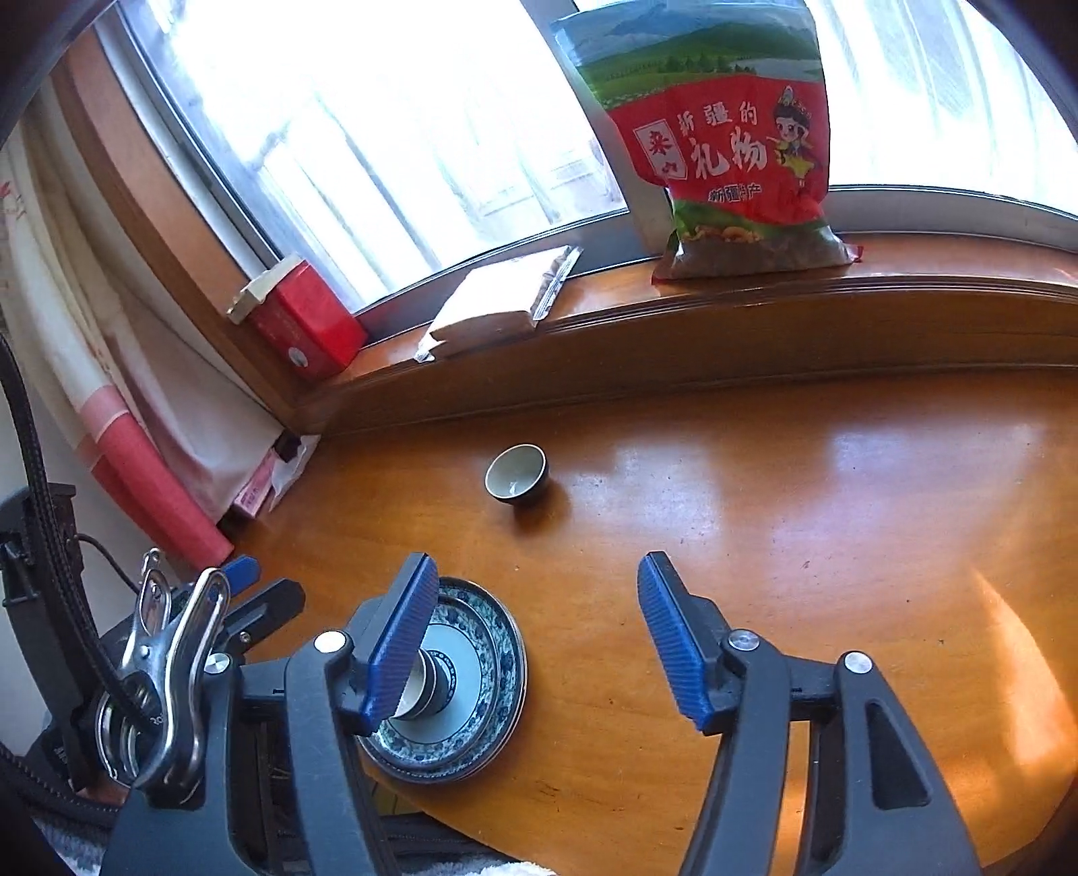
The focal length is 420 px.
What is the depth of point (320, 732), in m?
0.049
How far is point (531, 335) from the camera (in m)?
0.403
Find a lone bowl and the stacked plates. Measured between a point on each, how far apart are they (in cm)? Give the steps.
Lone bowl: pixel (517, 474), depth ≈ 39.7 cm
Stacked plates: pixel (499, 647), depth ≈ 27.6 cm
Gap in the image plane ≈ 12.0 cm
Depth gap = 39.7 − 27.6 = 12.1 cm
Distance = √(gap in the image plane² + depth gap²) = √(12.0² + 12.1²) = 17.0 cm
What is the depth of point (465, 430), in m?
0.510
